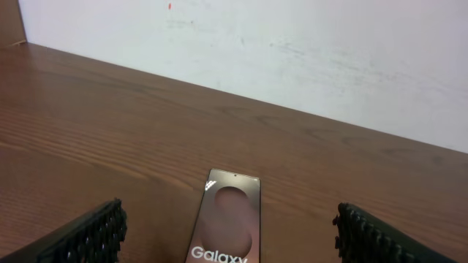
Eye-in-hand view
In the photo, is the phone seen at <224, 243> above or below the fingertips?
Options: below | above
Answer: below
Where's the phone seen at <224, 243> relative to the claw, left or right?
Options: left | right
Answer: left
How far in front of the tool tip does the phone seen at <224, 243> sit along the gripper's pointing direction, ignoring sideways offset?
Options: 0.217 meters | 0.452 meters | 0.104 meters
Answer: 0.104 meters
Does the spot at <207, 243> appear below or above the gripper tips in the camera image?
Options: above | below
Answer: below
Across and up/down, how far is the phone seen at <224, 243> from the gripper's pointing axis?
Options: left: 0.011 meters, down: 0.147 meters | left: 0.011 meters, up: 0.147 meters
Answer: left: 0.011 meters, down: 0.147 meters
